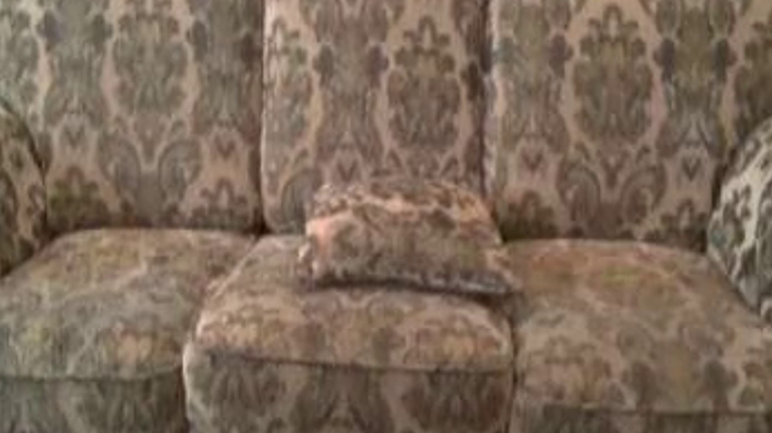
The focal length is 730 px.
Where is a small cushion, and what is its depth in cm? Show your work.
Pixel: (382, 231)
Opposite edges: (306, 227), (497, 239)
Span in pixels = sqrt((497 - 306)^2 + (239 - 227)^2) = 191 px
Physical span: about 37.4 cm
Depth = focal length * physical span / span in pixels = 730 * 37.4 / 191 = 142.9 cm
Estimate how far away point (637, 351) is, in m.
1.248
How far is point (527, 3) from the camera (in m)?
1.702
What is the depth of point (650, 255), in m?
1.646
